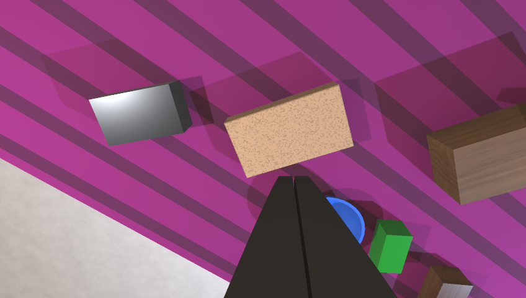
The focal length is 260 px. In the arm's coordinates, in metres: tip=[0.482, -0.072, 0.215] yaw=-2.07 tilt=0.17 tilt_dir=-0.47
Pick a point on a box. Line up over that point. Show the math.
Box: at (290, 130)
Spot straight below the gripper: (282, 113)
Gap right in the picture ≈ 0.007 m
Gap up in the picture ≈ -0.015 m
Picture right, in the arm's axes = (cos(yaw), sin(yaw)) = (cos(-2.07), sin(-2.07)) = (-0.479, -0.878)
Picture up, in the arm's axes = (-sin(yaw), cos(yaw)) = (0.878, -0.479)
Move = gap right × picture right + gap up × picture up = 0.007 × (-0.479, -0.878) + (-0.015) × (0.878, -0.479) = (-0.017, 0.001) m
Target = tip + move = (0.482, -0.072) + (-0.017, 0.001) = (0.465, -0.071) m
Distance to move = √((-0.017)² + 0.001²) = 0.017 m
Lined up before moving (within 0.02 m)? 0.017 < 0.02, so yes
